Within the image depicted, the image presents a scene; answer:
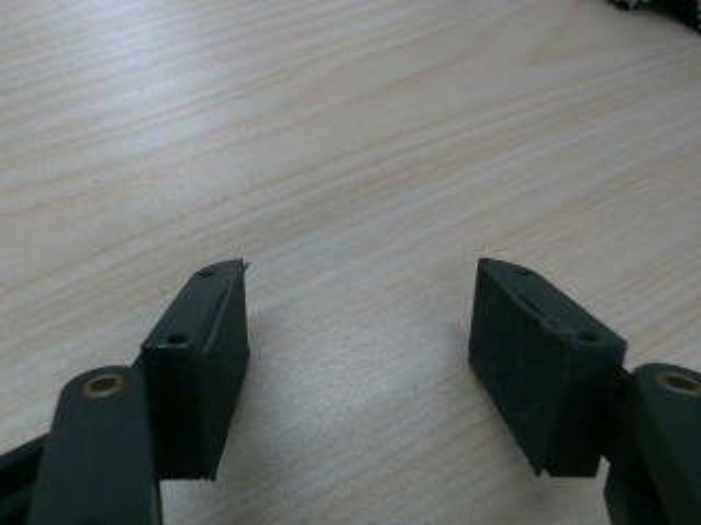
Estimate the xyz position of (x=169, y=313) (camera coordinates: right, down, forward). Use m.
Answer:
(-0.031, 0.009, 0.079)

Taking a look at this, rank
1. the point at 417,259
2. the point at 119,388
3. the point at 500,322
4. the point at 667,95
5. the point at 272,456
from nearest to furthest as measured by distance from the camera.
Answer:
the point at 119,388, the point at 500,322, the point at 272,456, the point at 417,259, the point at 667,95

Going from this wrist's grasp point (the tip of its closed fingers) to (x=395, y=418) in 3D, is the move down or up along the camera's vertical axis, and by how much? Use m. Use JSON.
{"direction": "down", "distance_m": 0.034}

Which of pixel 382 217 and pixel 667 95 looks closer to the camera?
pixel 382 217

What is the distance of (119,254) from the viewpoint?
0.146 m

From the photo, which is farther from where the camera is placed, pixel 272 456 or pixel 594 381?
pixel 272 456

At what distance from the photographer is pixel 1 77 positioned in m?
0.184

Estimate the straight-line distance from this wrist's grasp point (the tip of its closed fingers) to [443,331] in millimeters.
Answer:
39

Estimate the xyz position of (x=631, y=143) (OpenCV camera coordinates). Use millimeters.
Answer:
(111, -47, 193)

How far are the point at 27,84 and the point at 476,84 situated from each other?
0.606 feet

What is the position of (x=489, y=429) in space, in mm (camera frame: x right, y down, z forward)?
(36, 44, 126)

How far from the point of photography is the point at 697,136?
19.8 cm

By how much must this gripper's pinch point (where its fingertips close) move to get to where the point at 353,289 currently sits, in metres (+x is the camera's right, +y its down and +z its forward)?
(-0.002, 0.001, 0.033)

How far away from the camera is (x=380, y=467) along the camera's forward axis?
0.120m

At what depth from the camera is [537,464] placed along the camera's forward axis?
8.2 cm

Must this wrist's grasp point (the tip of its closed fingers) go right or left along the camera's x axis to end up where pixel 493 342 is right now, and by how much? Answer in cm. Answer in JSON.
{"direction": "right", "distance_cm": 2.5}

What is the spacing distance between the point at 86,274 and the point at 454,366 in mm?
113

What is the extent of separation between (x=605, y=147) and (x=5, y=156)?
0.737ft

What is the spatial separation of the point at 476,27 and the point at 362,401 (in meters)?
0.188

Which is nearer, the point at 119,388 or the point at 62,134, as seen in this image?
the point at 119,388

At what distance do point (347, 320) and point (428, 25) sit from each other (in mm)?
159

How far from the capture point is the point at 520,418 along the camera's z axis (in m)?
0.088

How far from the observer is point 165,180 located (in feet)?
0.534

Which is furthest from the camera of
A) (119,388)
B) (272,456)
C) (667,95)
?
(667,95)

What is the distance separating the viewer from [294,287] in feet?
0.476

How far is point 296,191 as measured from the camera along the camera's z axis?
165mm

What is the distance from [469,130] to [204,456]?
0.517 ft
